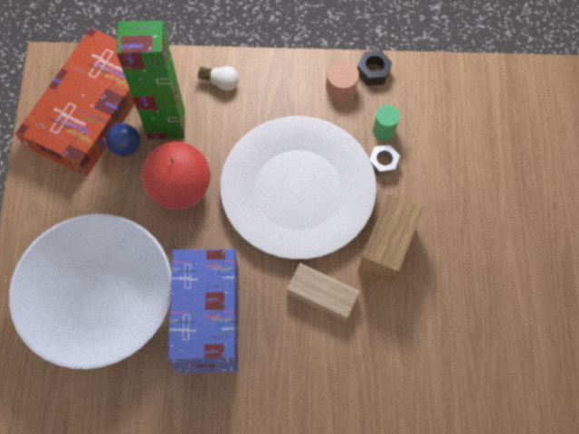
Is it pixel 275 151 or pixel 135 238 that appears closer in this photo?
pixel 135 238

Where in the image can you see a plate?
(298, 187)

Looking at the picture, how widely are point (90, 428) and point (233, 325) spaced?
0.636 feet

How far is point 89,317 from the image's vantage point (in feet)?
2.735

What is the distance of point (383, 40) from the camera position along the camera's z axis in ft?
5.534

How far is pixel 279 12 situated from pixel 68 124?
0.933 meters

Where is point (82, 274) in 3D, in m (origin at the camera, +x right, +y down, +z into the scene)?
(-0.232, 0.065, 0.851)

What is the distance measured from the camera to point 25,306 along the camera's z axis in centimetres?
81.1

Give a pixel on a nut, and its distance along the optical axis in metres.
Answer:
(375,60), 0.951 metres

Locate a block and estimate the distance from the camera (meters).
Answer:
(322, 292), 0.829 meters

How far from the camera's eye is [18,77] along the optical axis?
1.641 metres

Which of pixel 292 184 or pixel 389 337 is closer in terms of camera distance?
pixel 389 337

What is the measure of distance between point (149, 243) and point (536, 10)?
4.136ft

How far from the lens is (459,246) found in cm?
87.2

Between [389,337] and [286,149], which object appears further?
[286,149]

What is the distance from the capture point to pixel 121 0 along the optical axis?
5.631 feet

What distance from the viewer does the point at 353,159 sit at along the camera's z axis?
897 millimetres

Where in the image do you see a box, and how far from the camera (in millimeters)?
(204, 311), 761 millimeters

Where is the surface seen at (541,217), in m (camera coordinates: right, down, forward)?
(0.302, 0.001, 0.886)

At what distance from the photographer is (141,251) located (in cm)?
84.2

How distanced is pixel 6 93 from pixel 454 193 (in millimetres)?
1111
